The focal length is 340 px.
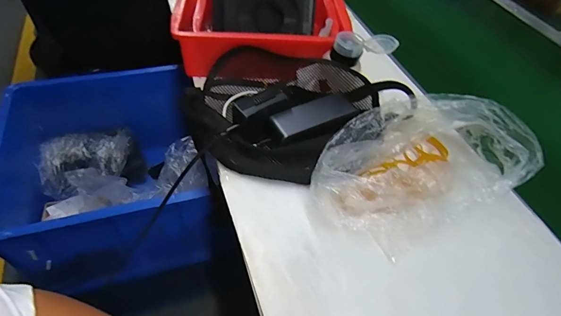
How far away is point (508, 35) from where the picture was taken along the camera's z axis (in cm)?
169.3

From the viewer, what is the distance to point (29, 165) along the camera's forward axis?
30.79 inches

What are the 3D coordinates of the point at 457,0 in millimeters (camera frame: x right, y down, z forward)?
(956, -849, 1827)

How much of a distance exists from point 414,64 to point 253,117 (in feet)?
6.708

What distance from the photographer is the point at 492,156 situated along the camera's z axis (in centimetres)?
45.6

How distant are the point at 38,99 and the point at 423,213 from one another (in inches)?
33.01

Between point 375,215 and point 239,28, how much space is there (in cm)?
37.8

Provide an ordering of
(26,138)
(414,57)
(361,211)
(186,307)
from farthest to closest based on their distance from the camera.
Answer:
(414,57) → (186,307) → (26,138) → (361,211)

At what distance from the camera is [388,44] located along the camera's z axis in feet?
1.574

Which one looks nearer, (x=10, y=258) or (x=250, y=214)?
(x=250, y=214)

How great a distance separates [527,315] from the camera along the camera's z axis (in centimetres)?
38.0

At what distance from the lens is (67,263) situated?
66.2 centimetres

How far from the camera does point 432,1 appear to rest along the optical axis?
76.22 inches

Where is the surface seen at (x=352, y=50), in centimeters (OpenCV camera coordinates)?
(10.1, -15.1, 47.6)

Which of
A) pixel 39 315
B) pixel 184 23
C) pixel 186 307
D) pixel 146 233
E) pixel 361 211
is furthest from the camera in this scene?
pixel 186 307

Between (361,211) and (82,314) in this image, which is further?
(361,211)

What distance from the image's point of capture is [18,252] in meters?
0.595

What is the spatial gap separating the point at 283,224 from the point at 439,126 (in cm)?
24.9

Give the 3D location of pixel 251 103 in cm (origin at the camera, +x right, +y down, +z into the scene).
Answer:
(-3.9, -7.2, 45.0)

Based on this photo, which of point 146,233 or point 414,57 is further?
point 414,57

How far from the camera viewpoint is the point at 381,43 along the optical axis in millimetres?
484

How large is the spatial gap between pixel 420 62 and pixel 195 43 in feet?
6.564

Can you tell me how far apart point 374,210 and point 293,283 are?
0.125 meters
